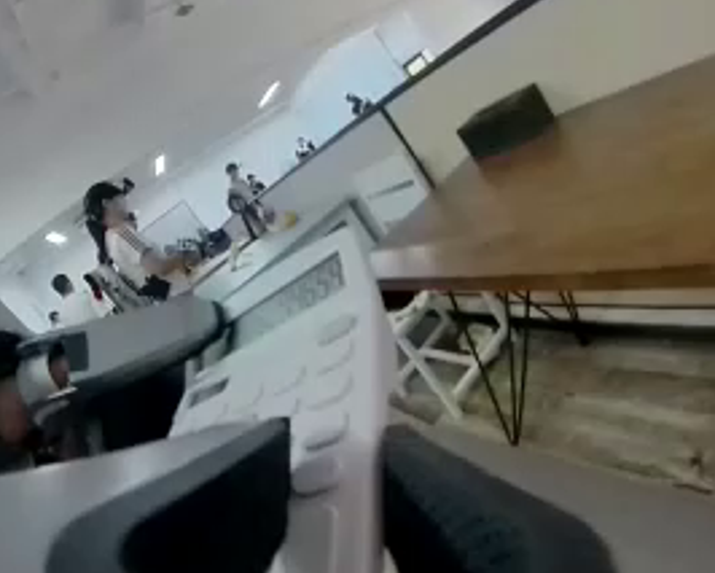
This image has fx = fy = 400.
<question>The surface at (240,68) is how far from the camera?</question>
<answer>171.6 inches</answer>
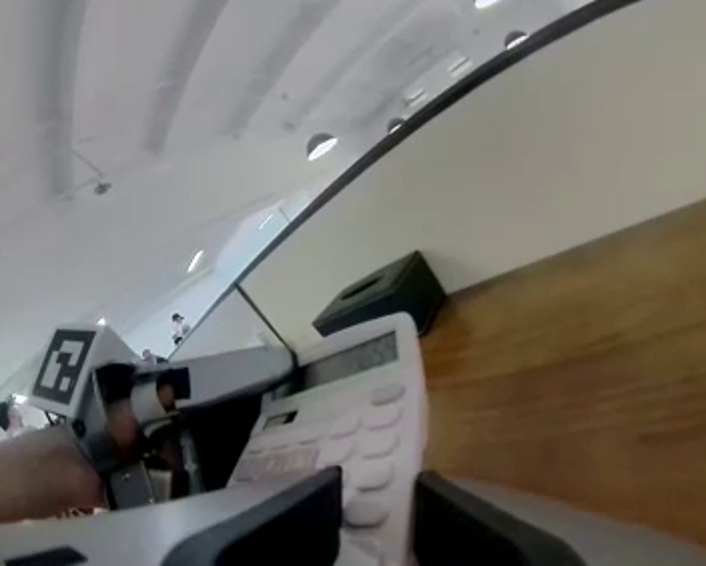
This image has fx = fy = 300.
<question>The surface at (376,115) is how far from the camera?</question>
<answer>221.7 inches</answer>
